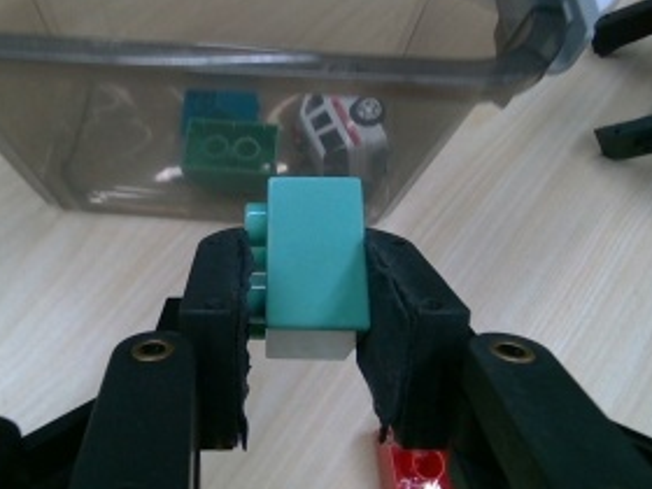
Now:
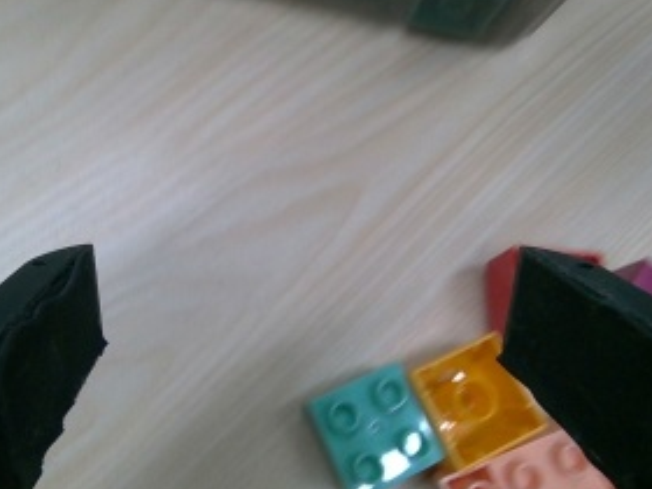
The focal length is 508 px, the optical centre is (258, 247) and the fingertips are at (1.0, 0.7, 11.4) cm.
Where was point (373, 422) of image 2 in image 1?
out of view
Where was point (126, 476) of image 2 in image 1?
out of view
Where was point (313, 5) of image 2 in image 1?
[206, 218]
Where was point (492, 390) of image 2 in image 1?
out of view
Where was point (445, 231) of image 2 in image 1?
[338, 405]
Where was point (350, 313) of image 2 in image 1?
out of view
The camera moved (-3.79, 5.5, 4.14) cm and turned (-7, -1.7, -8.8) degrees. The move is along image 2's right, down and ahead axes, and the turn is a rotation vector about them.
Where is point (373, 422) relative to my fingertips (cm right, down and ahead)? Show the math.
In image 1: out of view, so can't triangulate
Estimated depth ~ 15.3 cm
Right of the camera = (x - centre x) * depth / focal length = (373 - 258) * 15.3 / 508 = 3.5 cm
Down from the camera = (y - centre y) * depth / focal length = (422 - 247) * 15.3 / 508 = 5.3 cm
Offset = (right, down, depth) - fingertips = (3.5, 5.3, 15.3) - (1.0, 0.7, 11.4) = (2.5, 4.6, 3.9) cm
Is that point where the fingertips would close? no
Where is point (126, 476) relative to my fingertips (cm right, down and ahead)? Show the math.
In image 1: out of view, so can't triangulate
Estimated depth ~ 16.2 cm
Right of the camera = (x - centre x) * depth / focal length = (126 - 258) * 16.2 / 508 = -4.2 cm
Down from the camera = (y - centre y) * depth / focal length = (476 - 247) * 16.2 / 508 = 7.3 cm
Offset = (right, down, depth) - fingertips = (-4.2, 7.3, 16.2) - (1.0, 0.7, 11.4) = (-5.2, 6.6, 4.8) cm
Is that point where the fingertips would close? no
